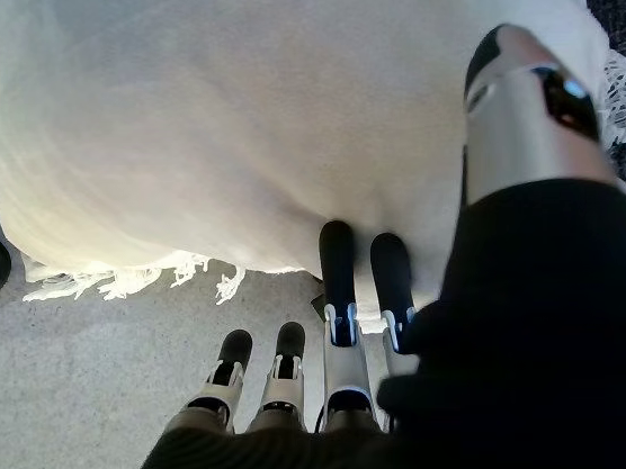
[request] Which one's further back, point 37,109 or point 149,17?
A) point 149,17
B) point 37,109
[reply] B
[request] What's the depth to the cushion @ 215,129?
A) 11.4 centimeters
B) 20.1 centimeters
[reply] A
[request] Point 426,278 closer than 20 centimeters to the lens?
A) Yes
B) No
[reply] A
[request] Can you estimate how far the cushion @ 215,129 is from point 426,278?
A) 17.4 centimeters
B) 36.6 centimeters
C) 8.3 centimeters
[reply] C
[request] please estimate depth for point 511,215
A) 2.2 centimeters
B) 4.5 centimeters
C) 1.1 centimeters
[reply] B
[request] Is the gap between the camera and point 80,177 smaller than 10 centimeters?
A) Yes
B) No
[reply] B
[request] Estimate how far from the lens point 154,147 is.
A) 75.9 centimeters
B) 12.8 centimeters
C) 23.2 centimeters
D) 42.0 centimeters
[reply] B
